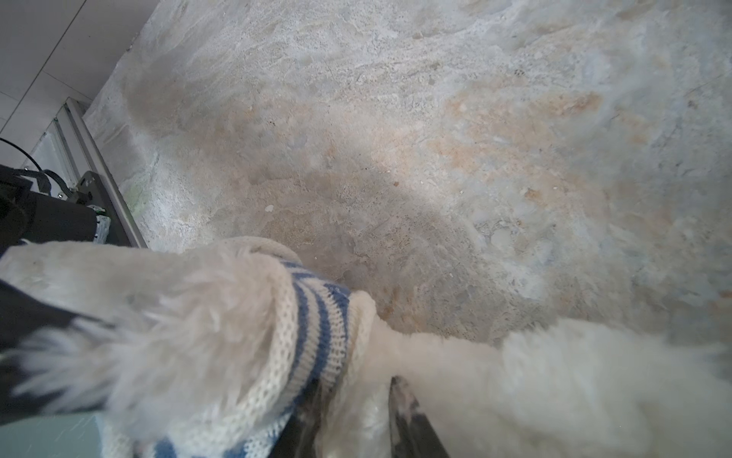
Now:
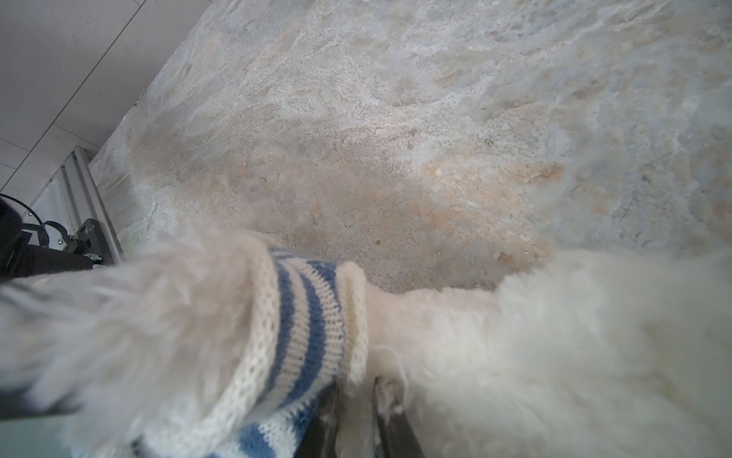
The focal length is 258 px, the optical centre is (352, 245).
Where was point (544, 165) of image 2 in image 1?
[580, 94]
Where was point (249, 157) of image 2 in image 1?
[256, 101]
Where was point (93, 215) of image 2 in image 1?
[92, 168]
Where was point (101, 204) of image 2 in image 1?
[100, 156]
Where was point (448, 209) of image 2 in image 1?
[471, 146]
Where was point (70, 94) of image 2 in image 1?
[57, 37]
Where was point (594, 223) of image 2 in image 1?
[631, 154]
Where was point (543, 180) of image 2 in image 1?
[578, 111]
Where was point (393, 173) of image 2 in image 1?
[412, 111]
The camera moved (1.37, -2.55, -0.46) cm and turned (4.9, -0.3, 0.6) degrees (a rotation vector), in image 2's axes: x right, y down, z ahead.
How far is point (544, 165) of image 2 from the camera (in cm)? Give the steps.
Same point in image 1: (580, 94)
Lens distortion: small, but non-square pixels can throw off triangulation
Depth by eye ≈ 17.4 cm
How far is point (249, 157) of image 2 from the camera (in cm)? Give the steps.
Same point in image 1: (256, 101)
Lens distortion: small, but non-square pixels can throw off triangulation
Depth by eye ≈ 29.0 cm
